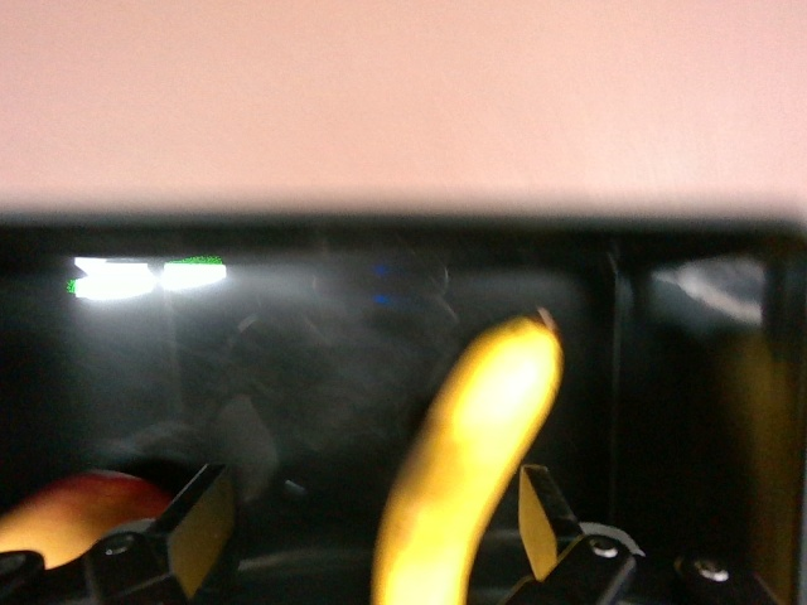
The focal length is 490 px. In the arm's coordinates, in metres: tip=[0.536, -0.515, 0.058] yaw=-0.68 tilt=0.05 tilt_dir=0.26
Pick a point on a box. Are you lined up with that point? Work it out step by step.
Box: at (314, 366)
Where the gripper would land: (381, 437)
Gap right in the picture ≈ -0.030 m
Gap up in the picture ≈ 0.034 m
Picture right, in the arm's axes = (cos(yaw), sin(yaw)) = (cos(-0.68), sin(-0.68)) = (0.778, -0.629)
Picture up, in the arm's axes = (-sin(yaw), cos(yaw)) = (0.629, 0.778)
Move = gap right × picture right + gap up × picture up = -0.030 × (0.778, -0.629) + 0.034 × (0.629, 0.778) = (-0.002, 0.045) m
New position = tip + move = (0.536, -0.515) + (-0.002, 0.045) = (0.534, -0.470) m
Length of the move = √((-0.002)² + 0.045²) = 0.045 m
Lined up (within 0.02 m)? 0.045 ≥ 0.02, so no
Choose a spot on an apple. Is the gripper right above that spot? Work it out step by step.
Apple: at (64, 514)
Where the gripper would land: (381, 437)
Gap right in the picture ≈ -0.112 m
Gap up in the picture ≈ -0.009 m
Picture right, in the arm's axes = (cos(yaw), sin(yaw)) = (cos(-0.68), sin(-0.68)) = (0.778, -0.629)
Picture up, in the arm's axes = (-sin(yaw), cos(yaw)) = (0.629, 0.778)
Move = gap right × picture right + gap up × picture up = -0.112 × (0.778, -0.629) + (-0.009) × (0.629, 0.778) = (-0.093, 0.063) m
New position = tip + move = (0.536, -0.515) + (-0.093, 0.063) = (0.443, -0.452) m
Length of the move = √((-0.093)² + 0.063²) = 0.112 m
Lined up (within 0.02 m)? 0.112 ≥ 0.02, so no
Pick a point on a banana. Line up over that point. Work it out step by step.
Banana: at (474, 454)
Where the gripper would land: (381, 437)
Gap right in the picture ≈ 0.037 m
Gap up in the picture ≈ 0.003 m
Picture right, in the arm's axes = (cos(yaw), sin(yaw)) = (cos(-0.68), sin(-0.68)) = (0.778, -0.629)
Picture up, in the arm's axes = (-sin(yaw), cos(yaw)) = (0.629, 0.778)
Move = gap right × picture right + gap up × picture up = 0.037 × (0.778, -0.629) + 0.003 × (0.629, 0.778) = (0.031, -0.021) m
New position = tip + move = (0.536, -0.515) + (0.031, -0.021) = (0.567, -0.536) m
Length of the move = √(0.031² + (-0.021)²) = 0.037 m
Lined up already (within 0.02 m)? 0.037 ≥ 0.02, so no
